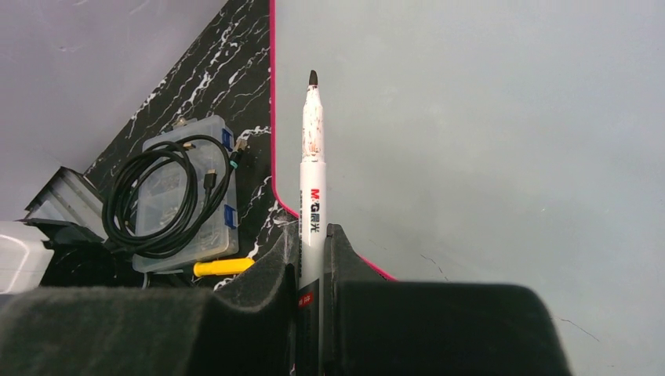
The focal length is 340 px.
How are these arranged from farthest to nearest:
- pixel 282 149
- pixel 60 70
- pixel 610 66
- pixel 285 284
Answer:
1. pixel 60 70
2. pixel 282 149
3. pixel 610 66
4. pixel 285 284

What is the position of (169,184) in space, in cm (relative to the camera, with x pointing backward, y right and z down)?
(-46.6, -22.5, -1.0)

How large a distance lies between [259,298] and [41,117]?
682mm

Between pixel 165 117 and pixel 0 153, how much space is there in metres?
0.25

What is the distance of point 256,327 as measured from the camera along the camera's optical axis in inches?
1.84

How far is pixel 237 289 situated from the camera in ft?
0.25

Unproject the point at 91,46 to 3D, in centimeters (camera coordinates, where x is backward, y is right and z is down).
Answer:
(-55.9, -40.2, -24.2)

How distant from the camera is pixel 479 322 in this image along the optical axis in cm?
3.1

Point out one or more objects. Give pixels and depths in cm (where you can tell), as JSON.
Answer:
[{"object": "coiled black cable", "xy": [157, 197]}, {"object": "white marker", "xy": [311, 156], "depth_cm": 12.1}]

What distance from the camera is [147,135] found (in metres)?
0.58

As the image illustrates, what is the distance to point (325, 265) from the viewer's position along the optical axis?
0.319ft

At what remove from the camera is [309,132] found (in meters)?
0.12

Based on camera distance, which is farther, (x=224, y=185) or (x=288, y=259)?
(x=224, y=185)

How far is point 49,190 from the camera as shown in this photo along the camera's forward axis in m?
0.61

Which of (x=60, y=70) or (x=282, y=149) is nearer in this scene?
(x=282, y=149)

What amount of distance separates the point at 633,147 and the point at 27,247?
0.48 meters

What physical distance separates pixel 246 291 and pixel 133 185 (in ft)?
1.61

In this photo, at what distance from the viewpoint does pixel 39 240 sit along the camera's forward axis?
33.0cm
